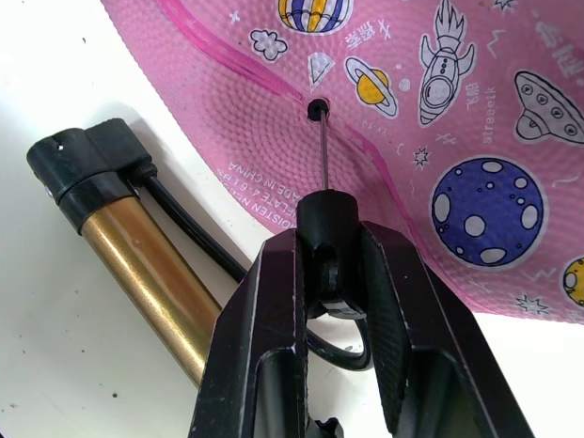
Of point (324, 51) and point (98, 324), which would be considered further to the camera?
point (98, 324)

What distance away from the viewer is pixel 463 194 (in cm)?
9.7

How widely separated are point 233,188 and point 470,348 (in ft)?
0.32

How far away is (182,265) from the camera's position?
0.17 m

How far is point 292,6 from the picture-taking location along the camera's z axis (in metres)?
0.10

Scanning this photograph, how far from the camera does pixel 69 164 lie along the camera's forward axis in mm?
160

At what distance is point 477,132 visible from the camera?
0.304 feet

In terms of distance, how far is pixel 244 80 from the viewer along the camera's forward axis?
0.379 ft

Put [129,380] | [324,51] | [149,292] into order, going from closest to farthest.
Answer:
1. [324,51]
2. [149,292]
3. [129,380]

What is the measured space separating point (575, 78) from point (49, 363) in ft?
0.83

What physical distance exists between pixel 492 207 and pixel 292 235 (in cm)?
5.2

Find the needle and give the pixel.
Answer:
[323,150]

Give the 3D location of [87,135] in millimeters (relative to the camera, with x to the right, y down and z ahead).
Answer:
(-95, -39, 171)

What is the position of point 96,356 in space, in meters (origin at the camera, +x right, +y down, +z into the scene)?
(-0.106, 0.074, 0.198)

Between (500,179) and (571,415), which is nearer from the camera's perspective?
(500,179)

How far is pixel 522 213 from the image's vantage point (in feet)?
0.29

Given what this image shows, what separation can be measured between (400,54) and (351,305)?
0.07 metres

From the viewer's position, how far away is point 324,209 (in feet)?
0.31
